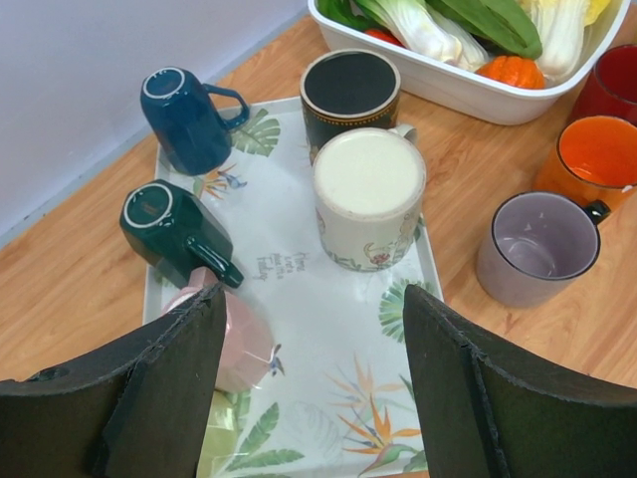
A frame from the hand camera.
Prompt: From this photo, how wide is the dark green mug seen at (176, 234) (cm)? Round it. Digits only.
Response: 7

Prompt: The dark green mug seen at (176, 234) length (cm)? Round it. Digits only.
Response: 12

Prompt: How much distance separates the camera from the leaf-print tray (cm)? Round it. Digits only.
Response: 40

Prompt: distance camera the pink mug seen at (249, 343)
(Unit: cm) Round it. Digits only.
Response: 39

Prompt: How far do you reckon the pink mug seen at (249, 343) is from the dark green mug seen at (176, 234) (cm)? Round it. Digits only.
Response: 12

